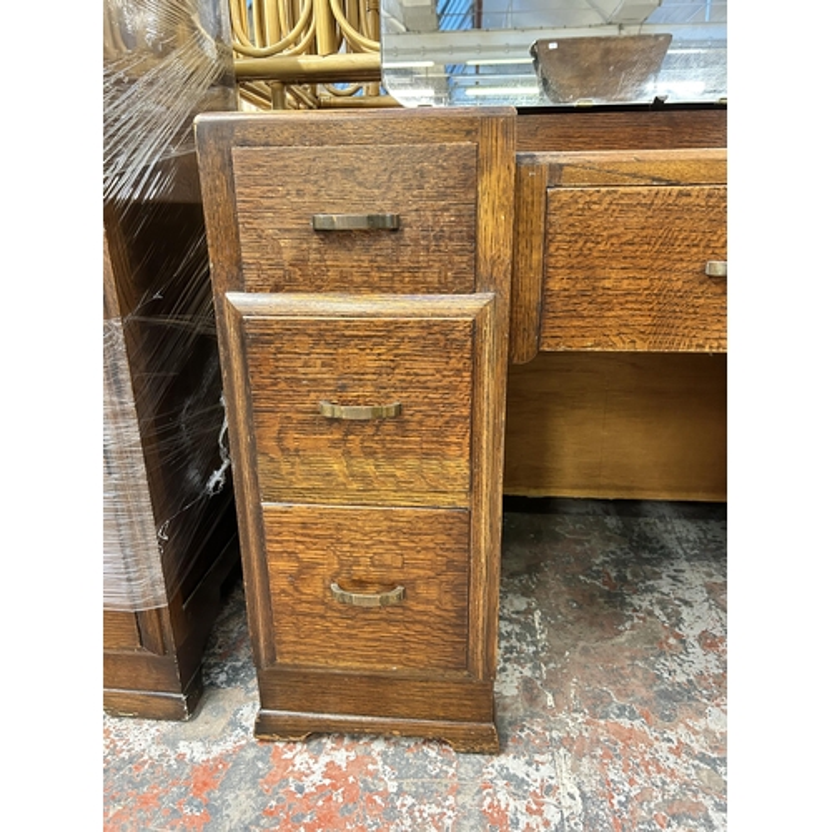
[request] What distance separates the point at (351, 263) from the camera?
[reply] 33.7 inches
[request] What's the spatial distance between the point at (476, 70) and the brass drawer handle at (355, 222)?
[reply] 19.7 inches
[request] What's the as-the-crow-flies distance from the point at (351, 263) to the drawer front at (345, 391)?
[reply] 5.5 inches
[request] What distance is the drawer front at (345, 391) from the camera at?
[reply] 35.1 inches
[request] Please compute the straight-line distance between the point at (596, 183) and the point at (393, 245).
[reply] 9.2 inches
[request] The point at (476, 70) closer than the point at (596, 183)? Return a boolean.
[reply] false
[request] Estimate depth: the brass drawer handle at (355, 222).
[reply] 32.8 inches
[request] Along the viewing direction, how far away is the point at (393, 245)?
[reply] 33.4 inches
